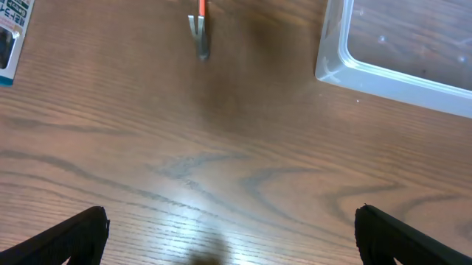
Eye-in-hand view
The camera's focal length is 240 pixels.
The gap between the jaw tips and the blue-and-white box seen at column 11, row 37 is about 36.0 centimeters.
